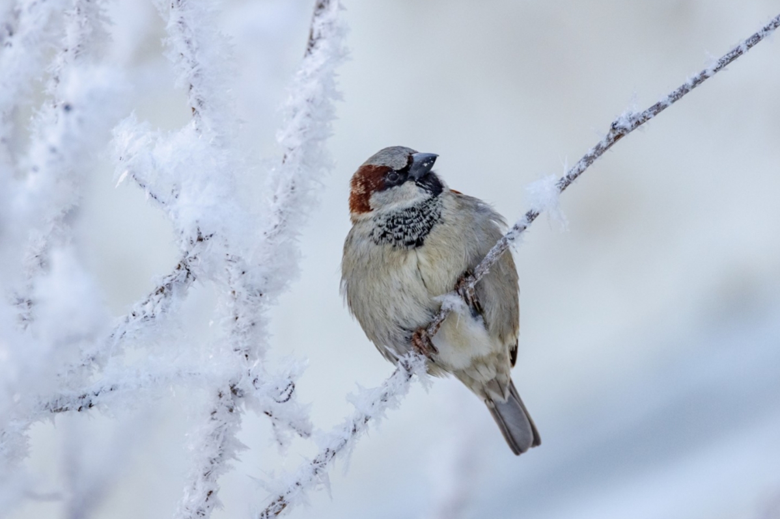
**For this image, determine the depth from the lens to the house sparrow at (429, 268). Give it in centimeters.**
39 centimeters

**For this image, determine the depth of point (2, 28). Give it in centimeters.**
23 centimeters

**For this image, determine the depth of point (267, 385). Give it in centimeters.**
27 centimeters

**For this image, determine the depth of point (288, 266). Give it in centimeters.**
27 centimeters

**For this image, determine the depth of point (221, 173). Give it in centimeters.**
26 centimeters

